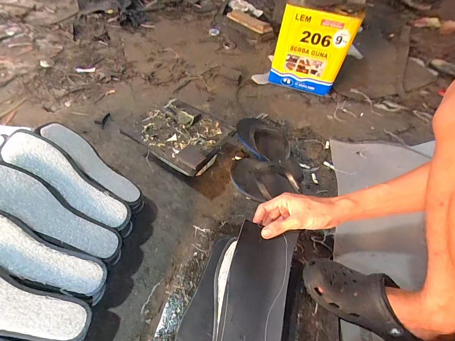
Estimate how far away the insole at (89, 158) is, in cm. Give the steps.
Opposite edges: (46, 124), (138, 203)
Real span ≈ 25.9 cm
Apparent span = √((138 - 46)² + (203 - 124)²) = 121 px
Focal length ≈ 250 px
Distance = focal length × real span / apparent span = 250 × 25.9 / 121 = 53.5 cm
